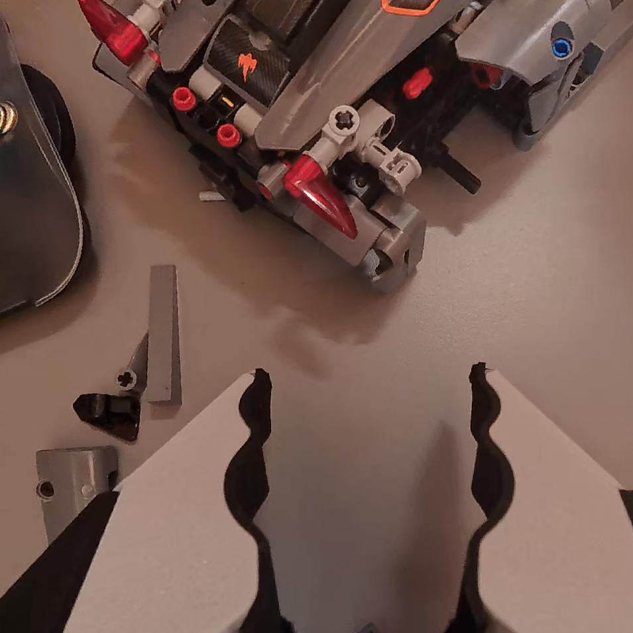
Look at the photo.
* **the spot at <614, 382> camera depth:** 167 millimeters
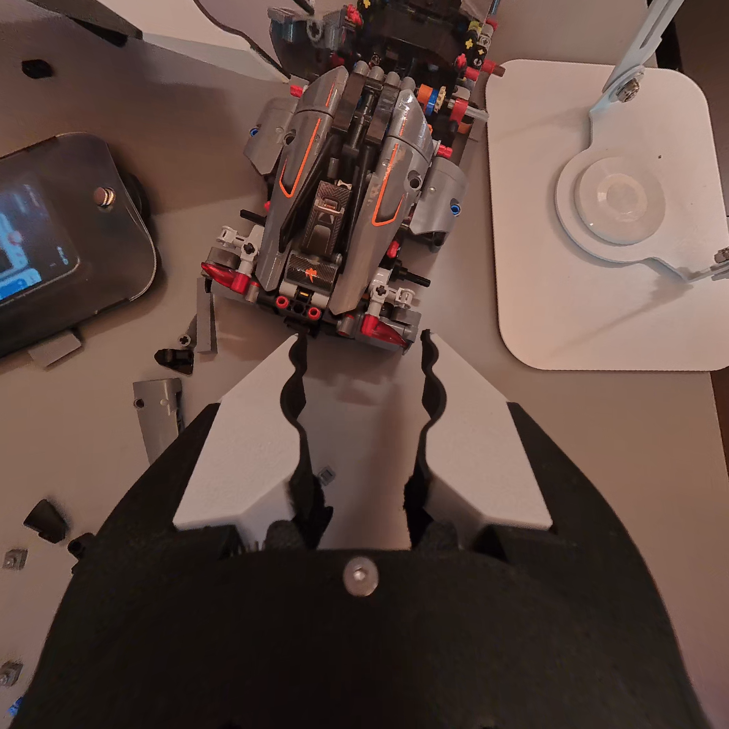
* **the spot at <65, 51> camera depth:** 204 millimeters
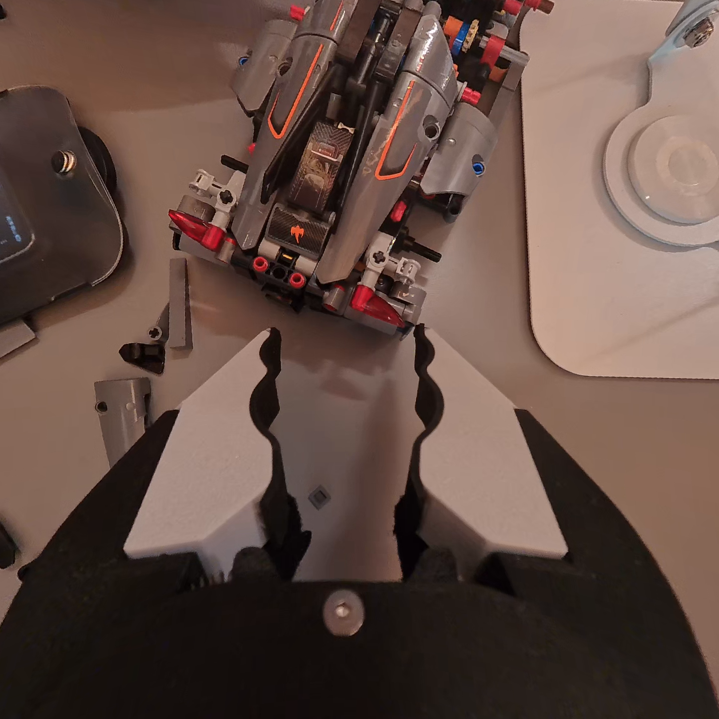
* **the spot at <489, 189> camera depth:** 205 millimeters
